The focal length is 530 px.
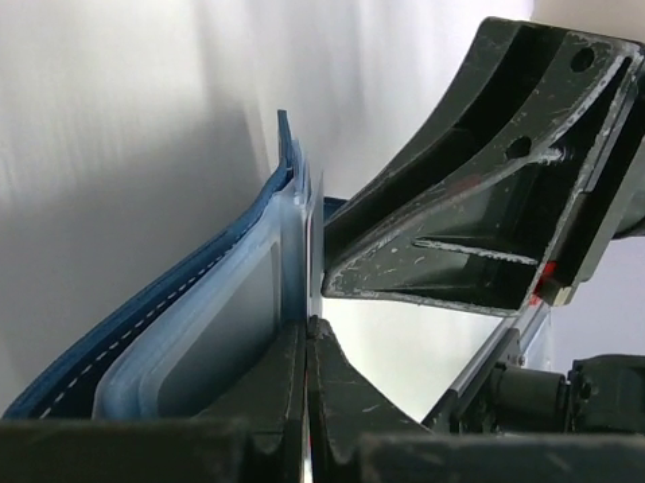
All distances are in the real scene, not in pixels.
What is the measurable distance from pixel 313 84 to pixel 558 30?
108 mm

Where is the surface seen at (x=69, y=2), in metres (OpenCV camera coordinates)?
(-0.072, -0.068, 0.148)

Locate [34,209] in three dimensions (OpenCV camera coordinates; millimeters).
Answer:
(-78, -9, 139)

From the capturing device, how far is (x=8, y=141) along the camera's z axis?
5.28 inches

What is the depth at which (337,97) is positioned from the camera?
0.27 m

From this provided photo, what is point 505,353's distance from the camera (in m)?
0.53

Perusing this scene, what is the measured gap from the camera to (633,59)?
0.565 ft

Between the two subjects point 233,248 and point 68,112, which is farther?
point 68,112

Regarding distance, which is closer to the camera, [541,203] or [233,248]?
[233,248]

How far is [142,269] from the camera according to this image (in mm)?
168

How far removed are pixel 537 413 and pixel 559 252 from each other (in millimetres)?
306

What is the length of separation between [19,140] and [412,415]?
0.31 m

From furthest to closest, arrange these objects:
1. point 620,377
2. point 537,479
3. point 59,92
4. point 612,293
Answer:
point 612,293 > point 620,377 > point 59,92 > point 537,479

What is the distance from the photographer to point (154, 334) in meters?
0.09

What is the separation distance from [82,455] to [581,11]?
0.22 meters

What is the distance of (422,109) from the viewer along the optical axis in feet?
1.19

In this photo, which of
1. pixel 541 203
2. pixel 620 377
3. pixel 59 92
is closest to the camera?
pixel 59 92

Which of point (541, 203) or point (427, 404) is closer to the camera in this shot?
point (541, 203)

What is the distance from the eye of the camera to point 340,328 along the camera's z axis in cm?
27.7

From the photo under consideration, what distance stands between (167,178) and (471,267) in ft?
0.39

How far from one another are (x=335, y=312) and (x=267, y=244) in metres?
0.16

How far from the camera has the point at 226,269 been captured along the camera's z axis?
106 millimetres

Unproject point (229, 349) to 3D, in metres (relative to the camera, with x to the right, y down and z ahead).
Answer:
(-0.019, 0.022, 0.108)
